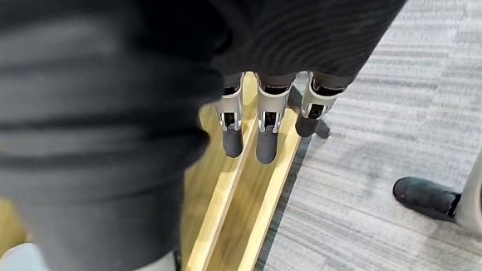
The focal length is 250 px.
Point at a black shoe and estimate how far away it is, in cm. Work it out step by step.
Position in the image: (429, 199)
Edge pixels: (421, 213), (432, 182)
Size in pixels = sqrt((432 - 421)**2 + (213 - 182)**2) = 33 px
Actual size ~ 6.1 cm
Depth = focal length * actual size / size in pixels = 250 * 6.1 / 33 = 46.2 cm
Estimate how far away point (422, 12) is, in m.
0.540
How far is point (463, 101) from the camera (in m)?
0.480
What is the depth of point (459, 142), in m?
0.475
